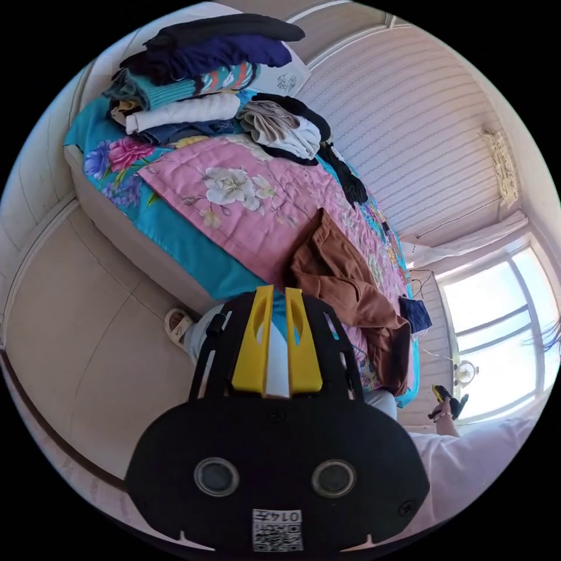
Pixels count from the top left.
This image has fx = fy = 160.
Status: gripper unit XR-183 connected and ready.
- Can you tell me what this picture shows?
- A fisheye view from behind a black and yellow gripper shows a bed with floral bedding, piles of clothes and a brown garment laid out near a bright window.
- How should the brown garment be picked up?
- Gently pinch an edge and lift slowly.
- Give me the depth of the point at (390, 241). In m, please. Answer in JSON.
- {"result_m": 1.377}
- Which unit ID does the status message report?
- The status message reports unit XR-183.
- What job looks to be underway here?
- Folding and sorting clothes.
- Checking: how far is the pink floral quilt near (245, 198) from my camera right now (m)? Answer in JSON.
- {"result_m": 0.306}
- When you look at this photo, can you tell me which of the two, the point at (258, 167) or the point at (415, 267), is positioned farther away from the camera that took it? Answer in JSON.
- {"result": "point at (415, 267)"}
